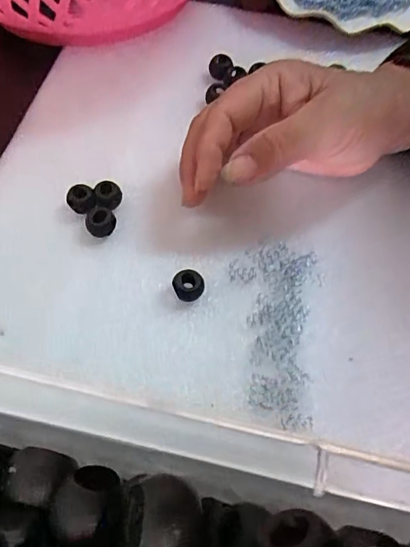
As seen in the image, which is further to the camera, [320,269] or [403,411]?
[320,269]

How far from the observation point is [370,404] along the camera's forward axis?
22.7cm

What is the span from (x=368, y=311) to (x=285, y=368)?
5.7 centimetres

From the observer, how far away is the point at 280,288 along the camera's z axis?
0.856ft

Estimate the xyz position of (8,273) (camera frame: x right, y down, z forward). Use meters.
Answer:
(-0.115, 0.000, 0.262)

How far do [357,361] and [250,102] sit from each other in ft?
0.485

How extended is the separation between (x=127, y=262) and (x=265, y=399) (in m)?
0.113

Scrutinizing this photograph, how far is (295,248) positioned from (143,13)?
0.689 ft

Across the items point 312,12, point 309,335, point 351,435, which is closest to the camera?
point 351,435

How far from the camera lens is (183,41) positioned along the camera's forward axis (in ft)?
1.236

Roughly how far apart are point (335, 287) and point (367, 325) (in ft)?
0.093

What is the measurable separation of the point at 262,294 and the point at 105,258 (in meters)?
0.097

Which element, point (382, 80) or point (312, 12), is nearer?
point (382, 80)

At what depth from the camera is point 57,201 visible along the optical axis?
290 millimetres

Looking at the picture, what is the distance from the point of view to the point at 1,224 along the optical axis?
27.4 cm

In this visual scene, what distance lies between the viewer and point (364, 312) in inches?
9.89

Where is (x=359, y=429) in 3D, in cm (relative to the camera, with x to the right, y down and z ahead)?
(7.5, 7.7, 22.2)

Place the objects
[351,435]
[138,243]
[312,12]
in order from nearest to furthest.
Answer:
1. [351,435]
2. [138,243]
3. [312,12]

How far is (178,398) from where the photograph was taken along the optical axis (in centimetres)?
23.4

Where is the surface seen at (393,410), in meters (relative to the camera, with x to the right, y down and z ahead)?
(0.093, 0.068, 0.225)

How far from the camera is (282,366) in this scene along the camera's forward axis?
239mm

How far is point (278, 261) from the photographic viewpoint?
268 millimetres

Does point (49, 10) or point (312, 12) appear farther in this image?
point (312, 12)
